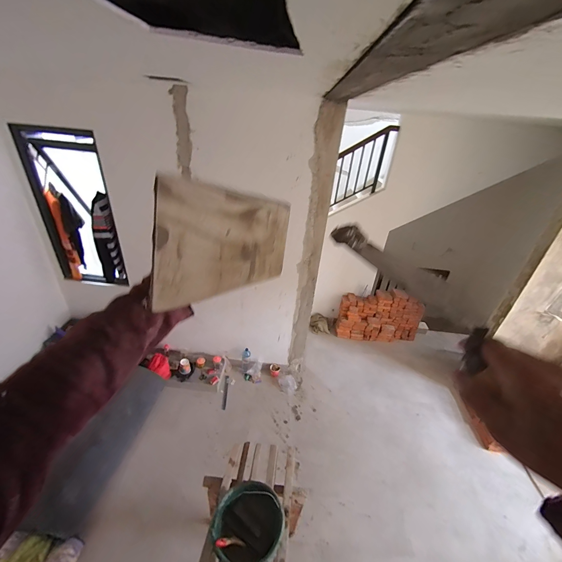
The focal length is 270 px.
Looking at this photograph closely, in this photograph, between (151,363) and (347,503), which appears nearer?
(347,503)

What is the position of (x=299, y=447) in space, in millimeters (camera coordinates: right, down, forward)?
(151, 1369, 2254)

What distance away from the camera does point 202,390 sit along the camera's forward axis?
2537mm

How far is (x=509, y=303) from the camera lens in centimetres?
221.9

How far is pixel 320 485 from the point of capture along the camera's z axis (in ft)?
6.496

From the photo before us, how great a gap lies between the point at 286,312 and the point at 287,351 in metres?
0.479

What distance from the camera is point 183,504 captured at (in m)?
1.909

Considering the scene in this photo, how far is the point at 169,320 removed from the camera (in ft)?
1.132

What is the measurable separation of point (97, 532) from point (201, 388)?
43.02 inches

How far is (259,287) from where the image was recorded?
241.3cm

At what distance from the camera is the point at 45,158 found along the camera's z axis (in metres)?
2.129

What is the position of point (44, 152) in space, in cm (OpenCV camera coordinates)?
(-181.6, -98.1, 209.7)

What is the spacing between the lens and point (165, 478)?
198.6cm

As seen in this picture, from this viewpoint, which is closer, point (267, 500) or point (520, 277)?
point (267, 500)

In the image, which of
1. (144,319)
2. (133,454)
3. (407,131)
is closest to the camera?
(144,319)

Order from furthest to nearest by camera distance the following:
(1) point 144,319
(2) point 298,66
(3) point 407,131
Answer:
(3) point 407,131 > (2) point 298,66 > (1) point 144,319

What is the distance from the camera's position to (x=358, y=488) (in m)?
1.972

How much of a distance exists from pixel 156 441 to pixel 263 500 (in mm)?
1444

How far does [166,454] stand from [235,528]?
1.286m

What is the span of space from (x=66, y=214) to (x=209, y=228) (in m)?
2.734

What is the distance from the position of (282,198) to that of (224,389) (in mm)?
1863

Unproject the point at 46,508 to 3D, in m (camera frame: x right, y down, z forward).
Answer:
(-1.420, 1.379, 1.660)

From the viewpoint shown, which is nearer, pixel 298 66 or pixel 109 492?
pixel 298 66
